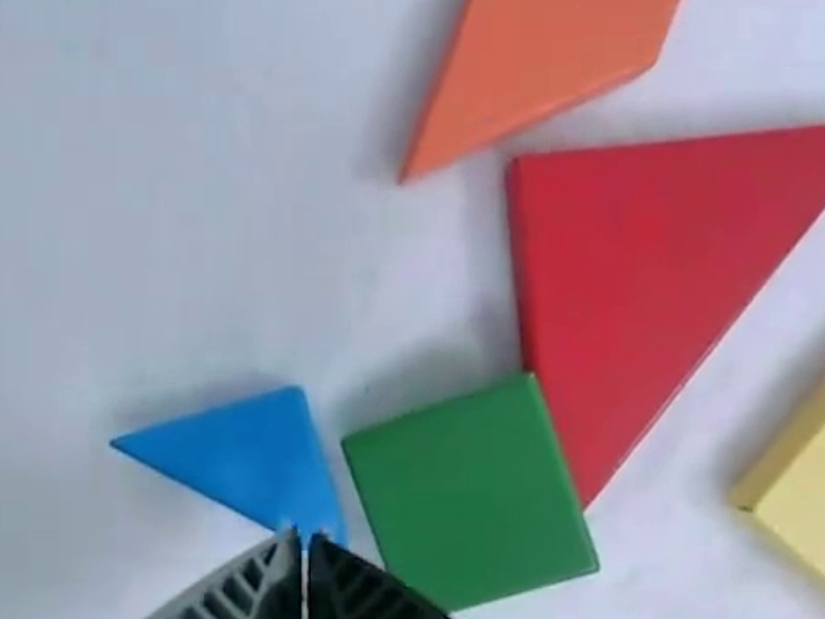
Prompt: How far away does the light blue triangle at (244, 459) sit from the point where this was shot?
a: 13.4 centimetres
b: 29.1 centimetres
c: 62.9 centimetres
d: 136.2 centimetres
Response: a

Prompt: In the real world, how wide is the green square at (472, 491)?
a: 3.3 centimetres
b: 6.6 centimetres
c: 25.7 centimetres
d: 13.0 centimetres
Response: a

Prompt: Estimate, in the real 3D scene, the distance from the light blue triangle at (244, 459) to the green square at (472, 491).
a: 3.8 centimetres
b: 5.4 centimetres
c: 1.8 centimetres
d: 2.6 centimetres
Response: a

